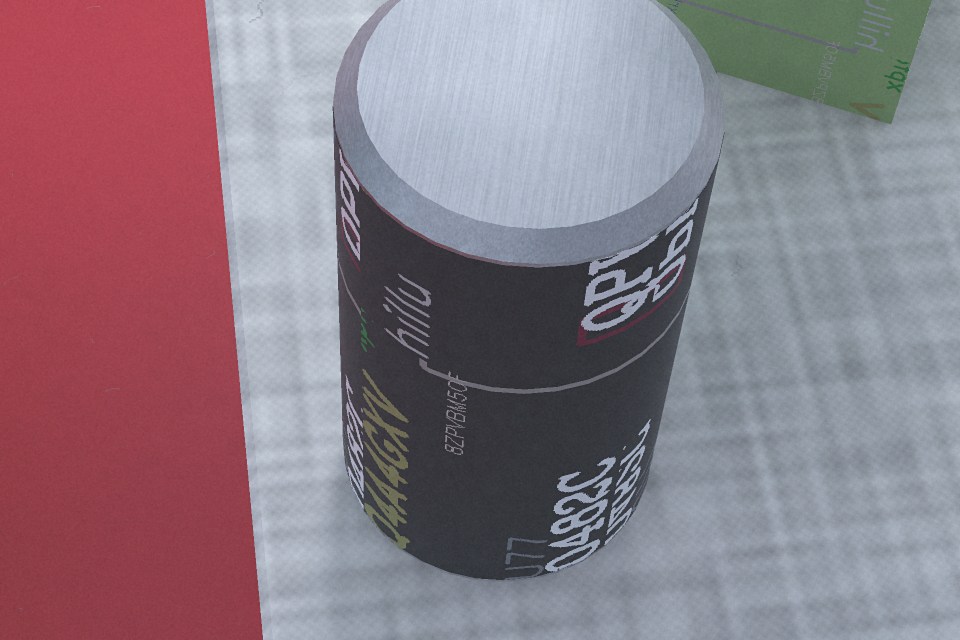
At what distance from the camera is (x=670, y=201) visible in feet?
1.094

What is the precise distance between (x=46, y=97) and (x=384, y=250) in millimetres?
1105

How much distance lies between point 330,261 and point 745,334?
0.314ft

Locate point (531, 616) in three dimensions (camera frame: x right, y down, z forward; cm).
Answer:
(1.1, 6.1, 42.3)

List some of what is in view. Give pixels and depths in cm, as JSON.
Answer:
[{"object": "can", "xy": [514, 268], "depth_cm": 32.9}]

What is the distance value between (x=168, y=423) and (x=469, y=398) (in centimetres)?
92.1

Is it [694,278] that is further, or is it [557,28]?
[694,278]

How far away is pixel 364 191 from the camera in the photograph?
0.336 metres

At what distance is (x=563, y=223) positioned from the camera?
32.8cm

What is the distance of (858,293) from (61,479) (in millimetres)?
847

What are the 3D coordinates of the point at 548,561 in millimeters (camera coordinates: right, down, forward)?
(14, 49, 419)

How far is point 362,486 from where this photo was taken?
0.422 m

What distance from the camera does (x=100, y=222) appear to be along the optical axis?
1346 mm

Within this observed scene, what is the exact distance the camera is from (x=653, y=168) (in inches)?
13.17

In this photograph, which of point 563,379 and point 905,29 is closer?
point 563,379

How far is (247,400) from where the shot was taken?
1.476 feet

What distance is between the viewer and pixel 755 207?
484mm

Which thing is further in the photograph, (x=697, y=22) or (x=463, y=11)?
(x=697, y=22)
